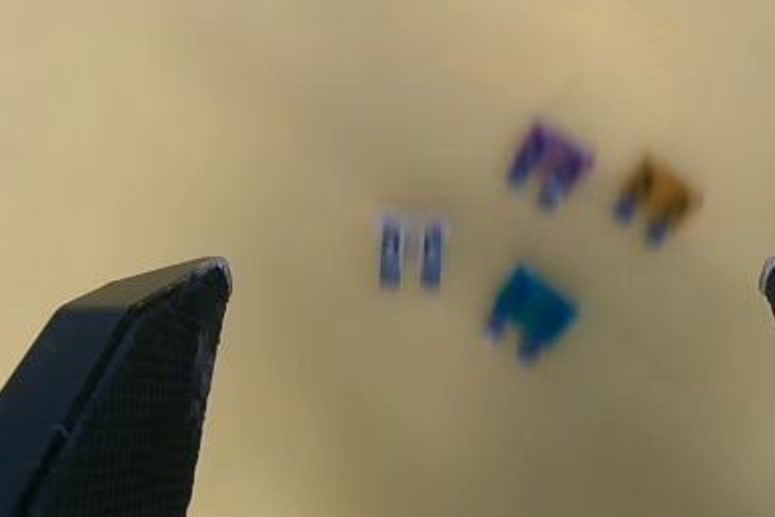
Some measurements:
The purple fuse at column 549, row 159 is roughly 2cm across.
Seen from the camera, the purple fuse at column 549, row 159 lies at a depth of 20cm.
A string stretched from the purple fuse at column 549, row 159 to the grey fuse at column 409, row 251 would measure 4cm.
